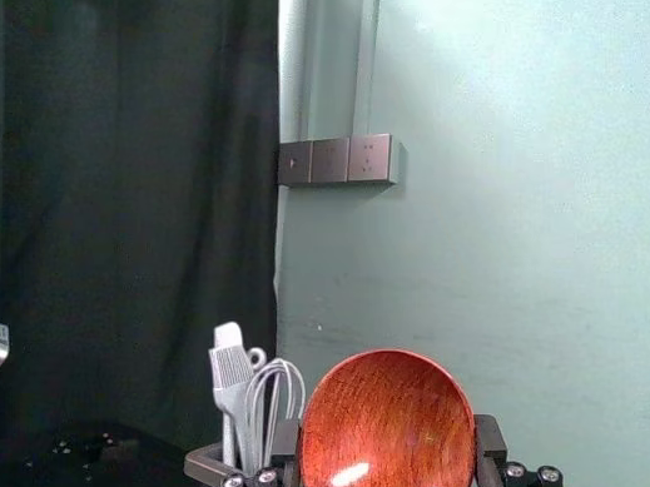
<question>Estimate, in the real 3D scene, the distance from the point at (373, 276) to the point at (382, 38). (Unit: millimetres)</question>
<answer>roughly 451 mm</answer>
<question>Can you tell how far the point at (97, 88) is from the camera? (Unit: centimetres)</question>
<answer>About 82.8 cm from the camera.</answer>
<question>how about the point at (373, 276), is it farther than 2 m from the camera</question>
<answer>no</answer>
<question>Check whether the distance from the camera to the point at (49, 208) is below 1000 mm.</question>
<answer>yes</answer>
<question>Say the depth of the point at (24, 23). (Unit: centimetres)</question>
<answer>Around 75.7 cm.</answer>
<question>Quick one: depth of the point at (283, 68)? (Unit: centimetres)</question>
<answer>Approximately 103.5 cm.</answer>
